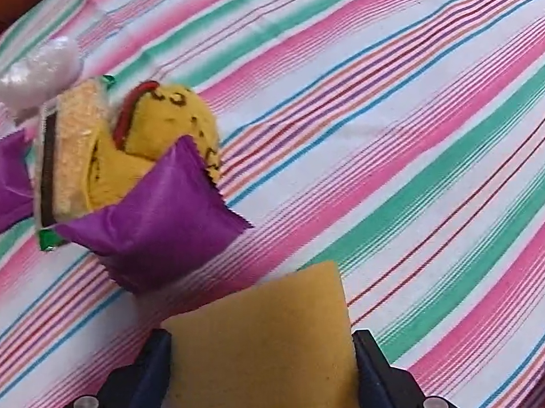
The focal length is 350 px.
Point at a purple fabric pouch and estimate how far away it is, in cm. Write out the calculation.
Position in the image: (173, 222)
Endpoints: (102, 264), (214, 185)
Size in pixels = √((214 − 102)² + (264 − 185)²) = 137 px
Actual size ≈ 5.4 cm
Distance = focal length × actual size / size in pixels = 350 × 5.4 / 137 = 13.8 cm
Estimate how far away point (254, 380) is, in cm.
10.5
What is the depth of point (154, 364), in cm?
9.8
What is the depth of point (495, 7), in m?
0.171
